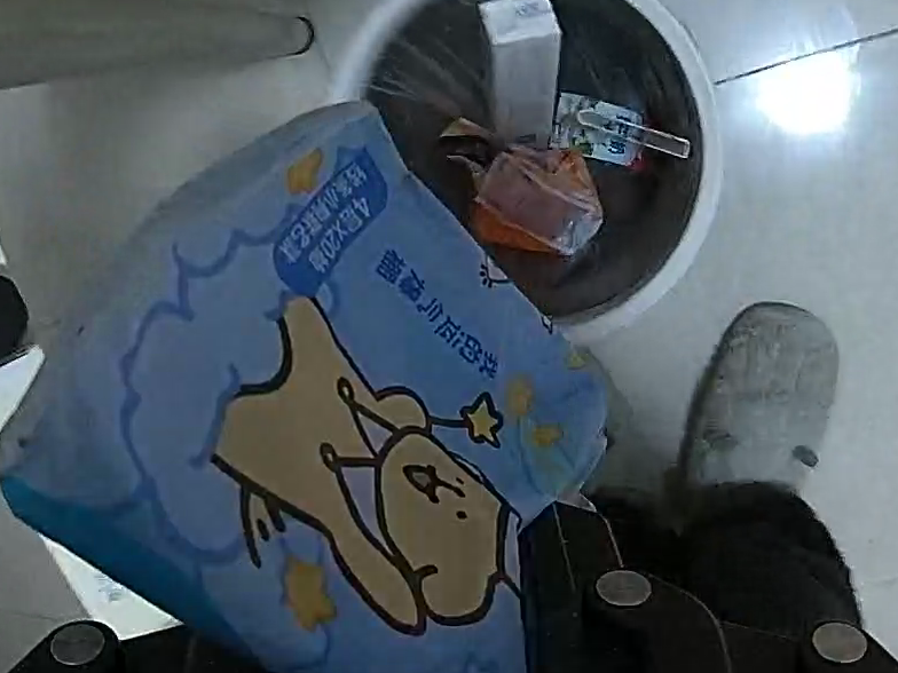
I'm curious how wide the orange wrapper is.
A. 193 millimetres
B. 97 millimetres
C. 24 millimetres
D. 48 millimetres
Answer: B
Which is more close to camera, the upright white carton or the blue tissue pack?
A. the upright white carton
B. the blue tissue pack
Answer: B
Find the distance between the blue tissue pack seen at x=324, y=410 and the orange wrapper seen at x=536, y=204.
A. 2222 millimetres
B. 1021 millimetres
C. 469 millimetres
D. 215 millimetres
Answer: C
How far from the camera would you say the orange wrapper is?
A. 829 millimetres
B. 1294 millimetres
C. 531 millimetres
Answer: C
